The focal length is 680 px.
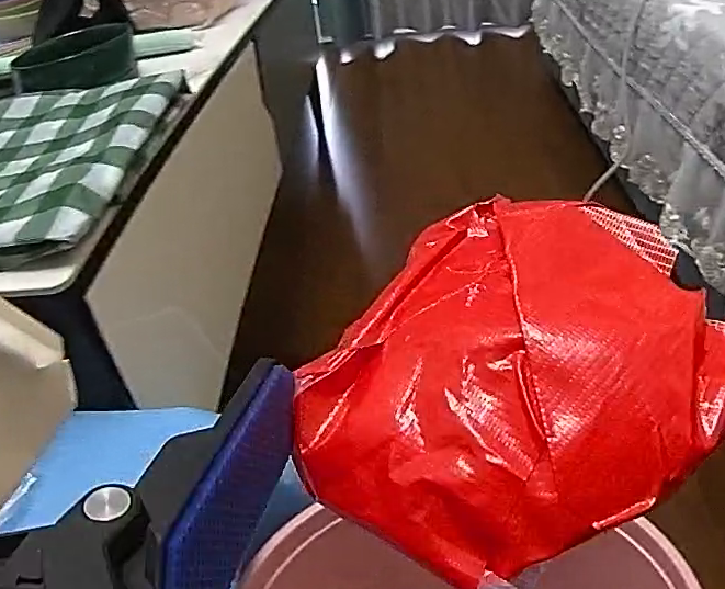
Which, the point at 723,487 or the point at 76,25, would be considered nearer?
the point at 723,487

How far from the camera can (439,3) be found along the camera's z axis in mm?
2021

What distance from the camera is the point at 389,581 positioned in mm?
426

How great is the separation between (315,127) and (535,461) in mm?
1542

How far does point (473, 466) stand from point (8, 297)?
363mm

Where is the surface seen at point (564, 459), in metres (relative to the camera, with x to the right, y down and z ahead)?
(0.029, 0.025, 0.095)

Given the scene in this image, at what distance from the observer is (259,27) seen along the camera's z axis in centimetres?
87.2

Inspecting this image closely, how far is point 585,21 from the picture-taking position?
105.5cm

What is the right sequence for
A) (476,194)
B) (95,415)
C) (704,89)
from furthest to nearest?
(476,194) → (704,89) → (95,415)

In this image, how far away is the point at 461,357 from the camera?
4.21 inches

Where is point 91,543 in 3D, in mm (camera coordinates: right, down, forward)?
(-33, 30, 73)

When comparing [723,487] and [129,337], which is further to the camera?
[723,487]

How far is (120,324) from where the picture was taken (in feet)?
1.426

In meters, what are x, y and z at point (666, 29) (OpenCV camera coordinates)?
(0.359, -0.318, 0.704)

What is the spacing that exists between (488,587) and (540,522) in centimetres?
1.3

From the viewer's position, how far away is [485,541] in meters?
0.095

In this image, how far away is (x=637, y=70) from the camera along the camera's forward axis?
82.1 centimetres

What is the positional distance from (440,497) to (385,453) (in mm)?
11

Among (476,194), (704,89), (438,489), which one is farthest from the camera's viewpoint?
(476,194)

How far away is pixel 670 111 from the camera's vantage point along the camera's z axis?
2.373ft

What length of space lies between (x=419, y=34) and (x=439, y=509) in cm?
218.0

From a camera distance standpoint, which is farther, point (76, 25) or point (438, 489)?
point (76, 25)

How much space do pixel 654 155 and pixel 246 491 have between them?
0.838 m
